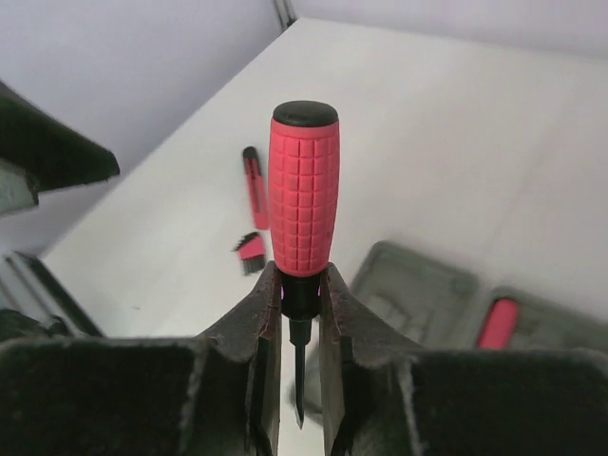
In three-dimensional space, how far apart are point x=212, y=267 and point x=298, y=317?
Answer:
About 0.385m
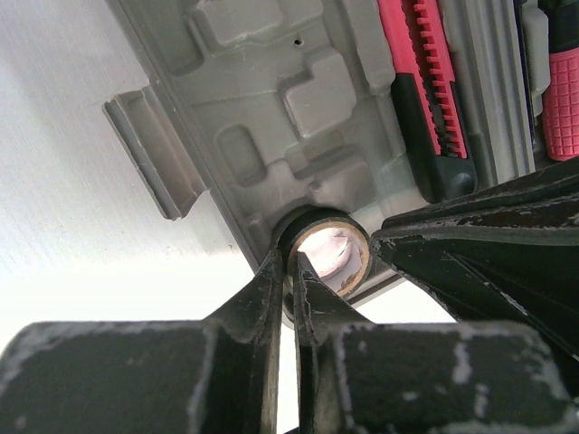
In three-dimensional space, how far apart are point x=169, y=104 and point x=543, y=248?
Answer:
About 0.119m
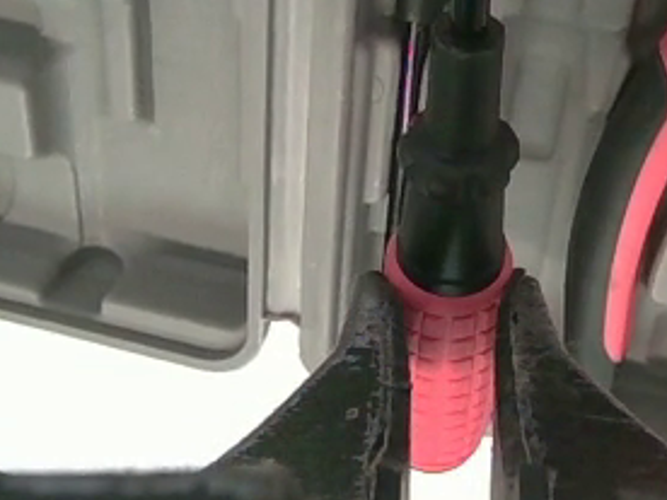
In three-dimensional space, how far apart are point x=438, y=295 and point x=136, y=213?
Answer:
About 0.117m
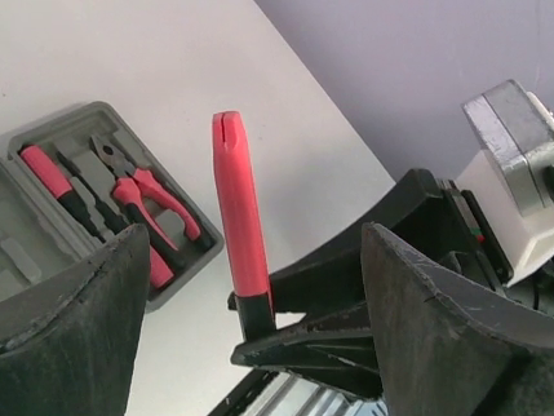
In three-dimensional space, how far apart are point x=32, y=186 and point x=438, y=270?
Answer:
About 0.407m
